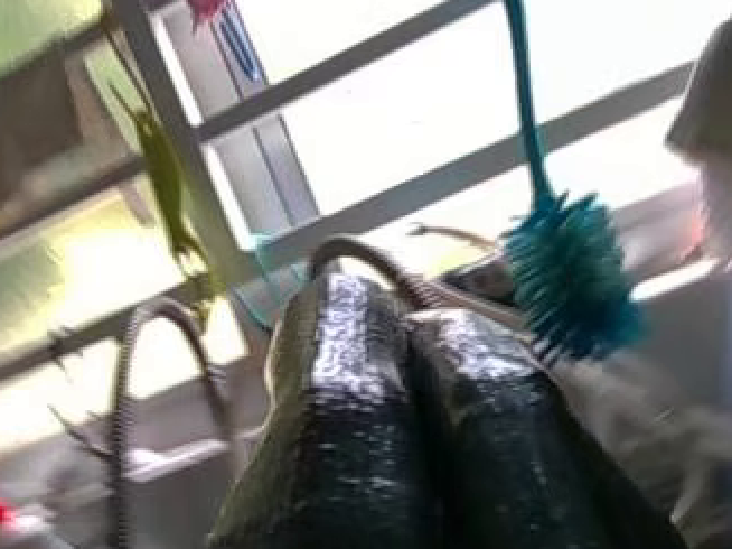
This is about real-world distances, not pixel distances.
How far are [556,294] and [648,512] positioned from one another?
1.332 feet

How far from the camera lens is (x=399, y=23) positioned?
73.6 centimetres

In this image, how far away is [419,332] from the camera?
3.39 inches

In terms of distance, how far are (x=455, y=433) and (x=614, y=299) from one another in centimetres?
41.2

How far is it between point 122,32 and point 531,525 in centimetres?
78.3

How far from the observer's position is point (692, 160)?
0.472 meters

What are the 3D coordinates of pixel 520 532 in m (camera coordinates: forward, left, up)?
(0.060, -0.010, -0.017)

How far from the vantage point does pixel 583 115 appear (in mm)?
650

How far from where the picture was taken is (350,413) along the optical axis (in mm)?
67

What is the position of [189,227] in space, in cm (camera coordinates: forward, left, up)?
(75.1, 14.9, 4.0)

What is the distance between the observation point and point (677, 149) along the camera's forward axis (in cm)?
47.1

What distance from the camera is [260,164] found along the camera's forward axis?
0.780 meters

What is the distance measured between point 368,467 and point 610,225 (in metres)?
0.445

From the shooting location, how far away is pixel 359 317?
84mm

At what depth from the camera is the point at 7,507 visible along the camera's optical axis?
704 millimetres

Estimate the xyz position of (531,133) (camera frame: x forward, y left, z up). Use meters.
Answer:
(0.491, -0.088, 0.075)
